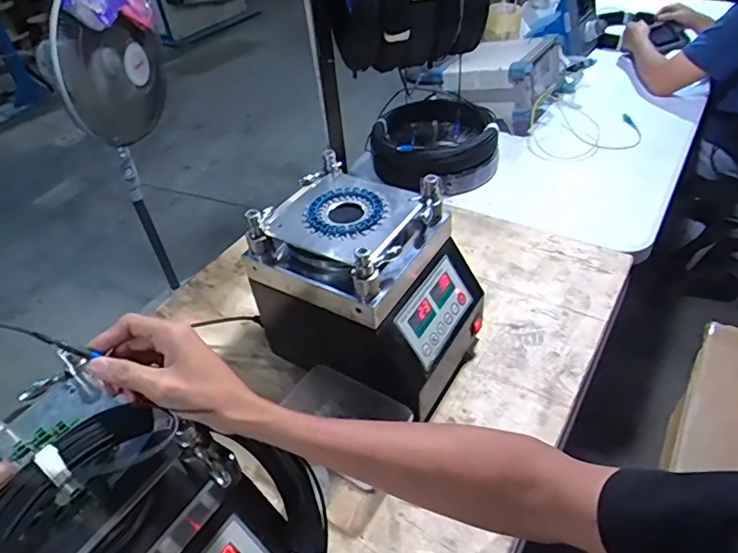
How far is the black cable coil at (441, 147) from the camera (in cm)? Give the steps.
Edges: (369, 146), (498, 146)
True size ≈ 32.3 cm
Apparent size = 498 − 369 = 129 px
Focal length ≈ 520 px
Depth = focal length × true size ÷ apparent size = 520 × 32.3 ÷ 129 = 130.2 cm
